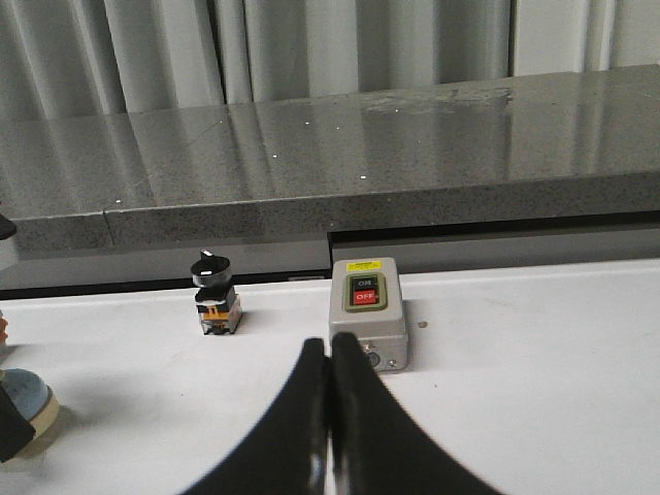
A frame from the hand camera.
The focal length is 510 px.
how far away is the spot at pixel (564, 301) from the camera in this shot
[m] Around 0.454 m.
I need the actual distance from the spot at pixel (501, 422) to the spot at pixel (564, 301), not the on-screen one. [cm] I'd say 16.5 cm.
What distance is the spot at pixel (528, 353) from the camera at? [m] Its depth is about 0.396 m.
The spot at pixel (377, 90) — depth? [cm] Somewhere near 108.7 cm.
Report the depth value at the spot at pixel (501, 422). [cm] Looks like 33.7 cm.
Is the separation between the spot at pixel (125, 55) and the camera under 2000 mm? Yes
